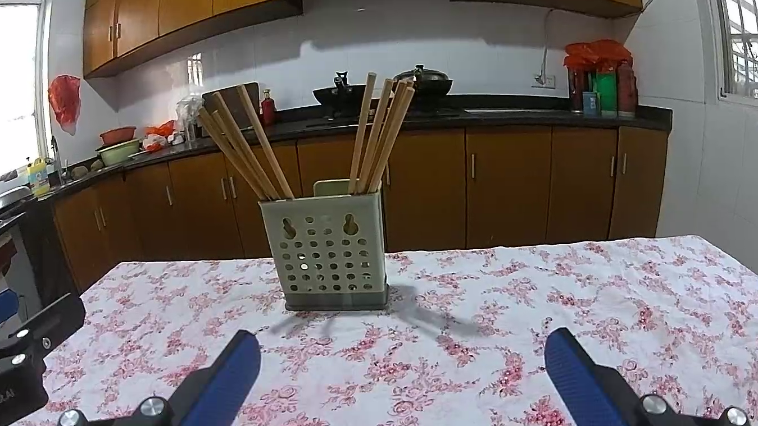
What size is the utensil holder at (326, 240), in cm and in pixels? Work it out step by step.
Physical span ≈ 15.6 cm
Edges: (319, 181), (328, 310)
Span in pixels = √((328 - 319)² + (310 - 181)²) = 129 px
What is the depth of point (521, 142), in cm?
147.4
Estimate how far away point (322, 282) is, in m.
0.395
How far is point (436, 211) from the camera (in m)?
1.604
